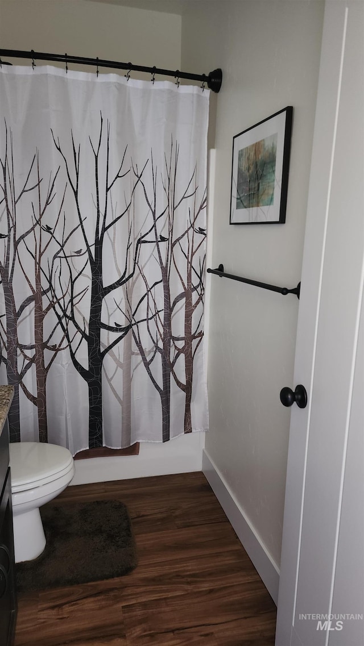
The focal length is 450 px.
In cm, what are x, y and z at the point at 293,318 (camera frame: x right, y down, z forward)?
(37, -2, 150)

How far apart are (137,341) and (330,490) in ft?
4.27

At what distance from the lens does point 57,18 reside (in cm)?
229

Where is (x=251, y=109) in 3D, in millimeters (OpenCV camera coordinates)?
(272, -842, 1766)

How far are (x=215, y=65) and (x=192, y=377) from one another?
1.52m

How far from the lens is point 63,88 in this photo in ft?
6.25

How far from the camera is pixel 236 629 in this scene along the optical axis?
1564mm

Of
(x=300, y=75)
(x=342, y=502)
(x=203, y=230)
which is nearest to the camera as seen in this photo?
(x=342, y=502)

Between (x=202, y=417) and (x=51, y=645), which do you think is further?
(x=202, y=417)

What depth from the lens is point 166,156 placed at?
81.8 inches

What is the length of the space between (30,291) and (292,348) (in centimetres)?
120

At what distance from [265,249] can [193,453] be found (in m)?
1.37

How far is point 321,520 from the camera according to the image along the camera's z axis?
1.16 m

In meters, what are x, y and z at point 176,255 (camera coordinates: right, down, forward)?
(-0.03, -0.33, 2.19)

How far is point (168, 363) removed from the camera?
229cm

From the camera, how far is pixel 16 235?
1979 mm

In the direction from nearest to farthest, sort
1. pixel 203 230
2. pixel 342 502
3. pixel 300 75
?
pixel 342 502, pixel 300 75, pixel 203 230

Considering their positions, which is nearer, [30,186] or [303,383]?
[303,383]

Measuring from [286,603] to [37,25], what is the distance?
2.75m

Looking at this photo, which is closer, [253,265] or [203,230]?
[253,265]

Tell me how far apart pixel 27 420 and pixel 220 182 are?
1478 millimetres

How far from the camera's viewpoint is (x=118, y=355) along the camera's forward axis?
2.21 metres

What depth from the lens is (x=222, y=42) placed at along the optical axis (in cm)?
200
